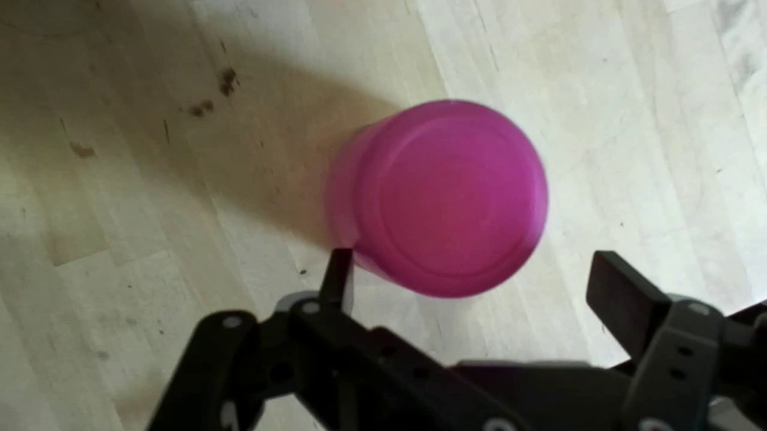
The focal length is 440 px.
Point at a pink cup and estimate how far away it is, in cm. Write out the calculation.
Position in the image: (438, 196)
Endpoints: (397, 283), (483, 106)
Apparent size = sqrt((483 - 397)**2 + (283 - 106)**2) = 197 px
Physical size ~ 5.7 cm
Depth = focal length * physical size / apparent size = 440 * 5.7 / 197 = 12.7 cm
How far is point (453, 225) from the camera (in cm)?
12.6
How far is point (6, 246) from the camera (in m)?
0.19
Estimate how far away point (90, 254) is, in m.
0.19
